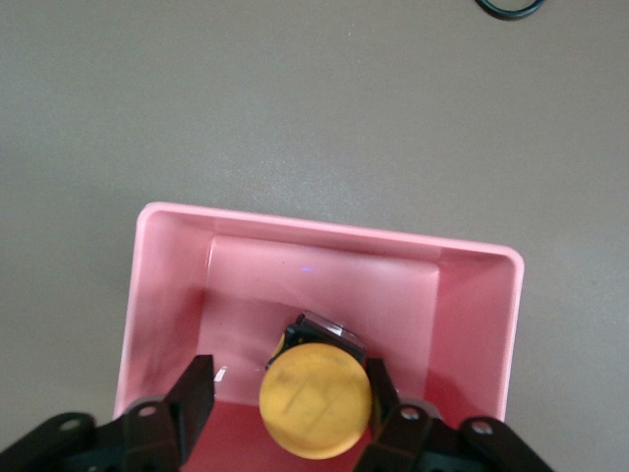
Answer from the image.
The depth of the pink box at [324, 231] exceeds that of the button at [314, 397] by 0.9 inches.
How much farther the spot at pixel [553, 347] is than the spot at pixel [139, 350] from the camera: 2.5 inches.
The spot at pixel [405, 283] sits 8.2 inches from the camera.
